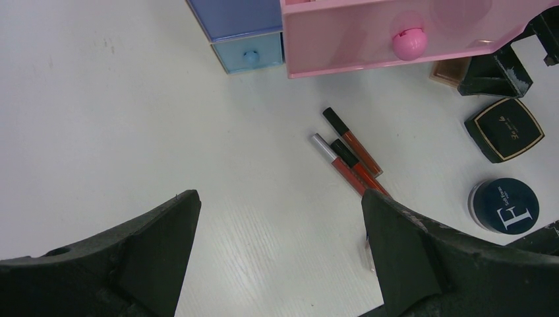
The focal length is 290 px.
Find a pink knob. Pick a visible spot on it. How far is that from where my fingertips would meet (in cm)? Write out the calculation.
Where the fingertips would meet: pixel (280, 195), depth ~ 14.9 cm
Pink knob: pixel (410, 41), depth ~ 16.2 cm
Forward = object depth - fingertip depth = 16.2 - 14.9 = 1.3 cm
Right of the fingertips ~ 7.4 cm
Down from the fingertips ~ -8.6 cm
Total distance = sqrt(forward**2 + right**2 + down**2) = sqrt(1.3**2 + 7.4**2 + (-8.6)**2) = 11.4 cm
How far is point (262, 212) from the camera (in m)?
0.352
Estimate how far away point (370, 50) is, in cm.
17.8
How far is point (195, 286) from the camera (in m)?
0.343
